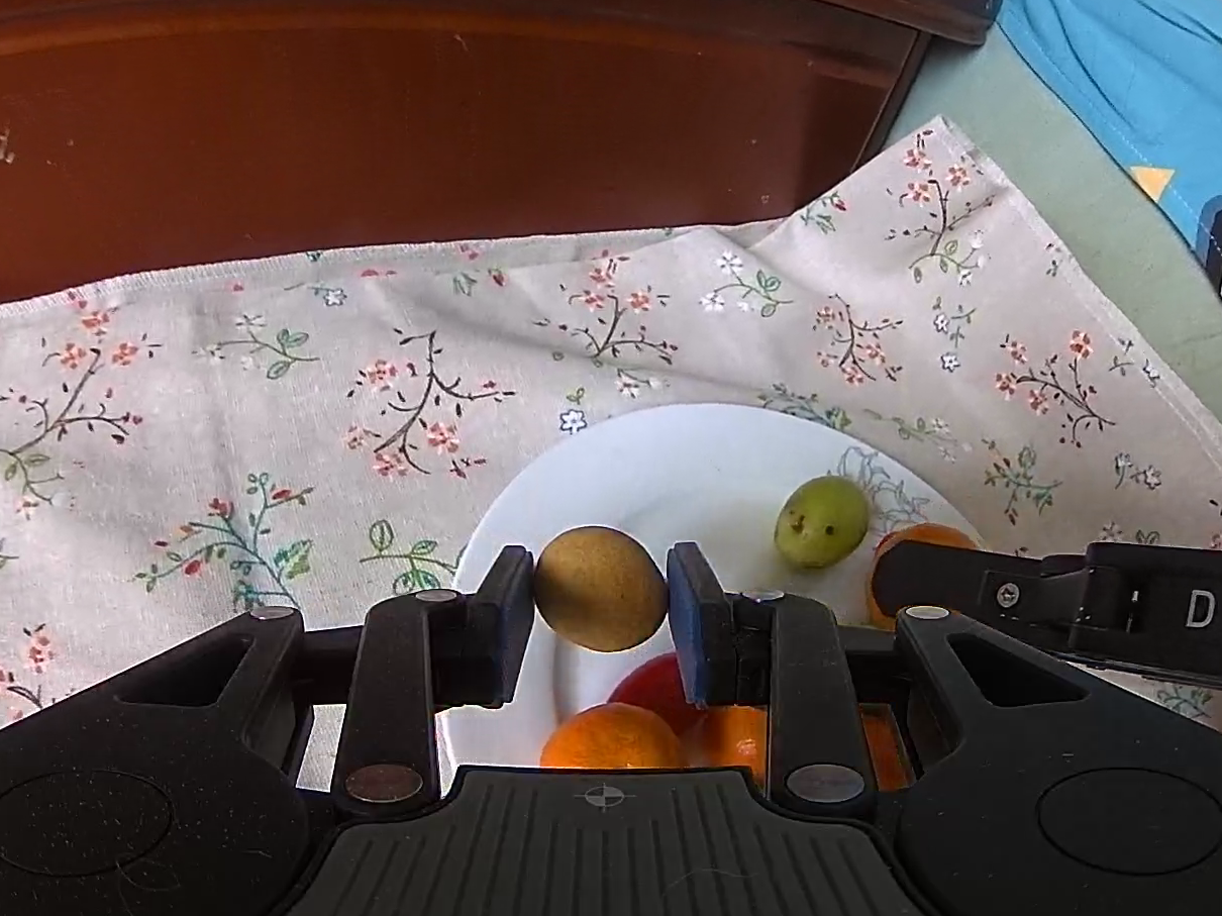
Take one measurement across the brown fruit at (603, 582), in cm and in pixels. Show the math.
Actual size ≈ 2.4 cm
Opposite edges: (574, 642), (627, 535)
Size in pixels = √((627 − 574)² + (642 − 535)²) = 119 px
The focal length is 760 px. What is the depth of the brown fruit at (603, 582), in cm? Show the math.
Depth = focal length × actual size / size in pixels = 760 × 2.4 / 119 = 15.3 cm
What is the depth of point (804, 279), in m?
0.356
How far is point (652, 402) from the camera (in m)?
0.264
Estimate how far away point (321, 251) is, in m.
0.266
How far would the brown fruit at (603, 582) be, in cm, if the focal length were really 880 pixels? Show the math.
Depth = focal length × actual size / size in pixels = 880 × 2.4 / 119 = 17.7 cm
